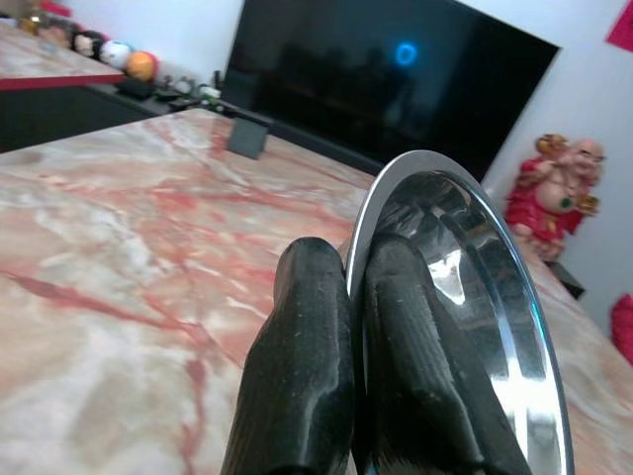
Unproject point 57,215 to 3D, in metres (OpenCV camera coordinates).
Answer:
(-0.257, -0.022, 0.392)

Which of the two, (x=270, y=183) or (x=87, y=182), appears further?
(x=270, y=183)

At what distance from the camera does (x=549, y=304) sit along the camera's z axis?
0.67 meters

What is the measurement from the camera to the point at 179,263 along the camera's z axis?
1.296ft

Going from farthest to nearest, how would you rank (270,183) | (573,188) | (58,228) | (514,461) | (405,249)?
(573,188), (270,183), (58,228), (405,249), (514,461)

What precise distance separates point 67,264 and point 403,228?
0.31 meters

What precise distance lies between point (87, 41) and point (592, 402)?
187.1cm

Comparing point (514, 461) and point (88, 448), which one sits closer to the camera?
point (514, 461)

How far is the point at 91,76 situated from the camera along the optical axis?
0.88 m

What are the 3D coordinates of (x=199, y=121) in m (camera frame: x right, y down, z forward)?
(-0.259, -0.251, 0.865)

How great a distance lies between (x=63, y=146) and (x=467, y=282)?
546mm

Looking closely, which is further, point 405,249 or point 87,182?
point 87,182

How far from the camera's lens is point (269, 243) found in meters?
0.50

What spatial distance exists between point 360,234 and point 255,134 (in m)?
0.70

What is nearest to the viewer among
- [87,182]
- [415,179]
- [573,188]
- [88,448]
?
[415,179]

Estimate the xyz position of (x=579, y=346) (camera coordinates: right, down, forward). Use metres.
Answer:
(0.371, 0.157, 0.567)

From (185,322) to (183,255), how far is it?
9.8 centimetres

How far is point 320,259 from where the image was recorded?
86mm

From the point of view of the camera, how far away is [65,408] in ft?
0.77

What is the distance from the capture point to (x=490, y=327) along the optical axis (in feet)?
0.61

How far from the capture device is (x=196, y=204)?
1.695 ft

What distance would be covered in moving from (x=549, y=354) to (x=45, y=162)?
0.54 m

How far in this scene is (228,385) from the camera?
291 millimetres
